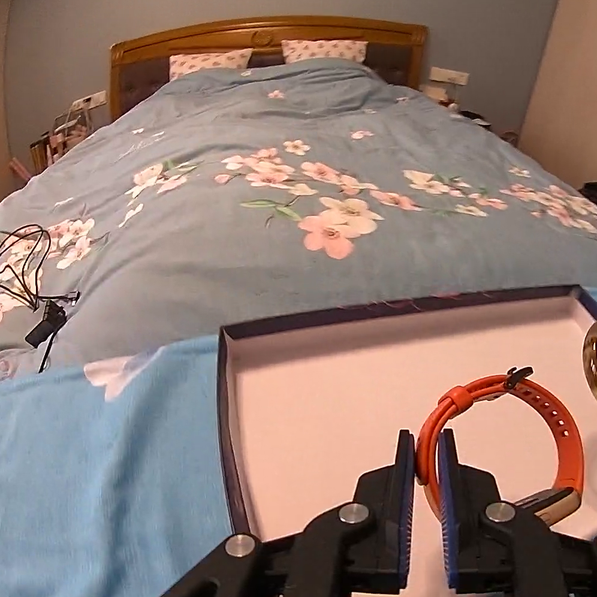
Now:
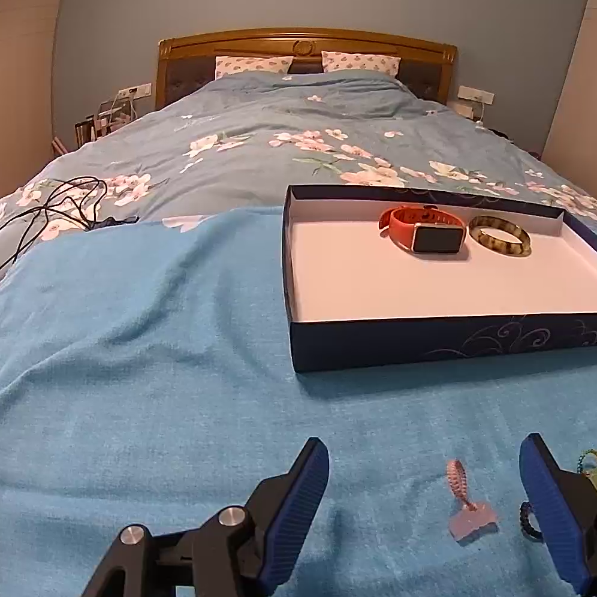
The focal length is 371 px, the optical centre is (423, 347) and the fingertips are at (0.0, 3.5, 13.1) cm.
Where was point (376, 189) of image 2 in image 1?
[333, 310]
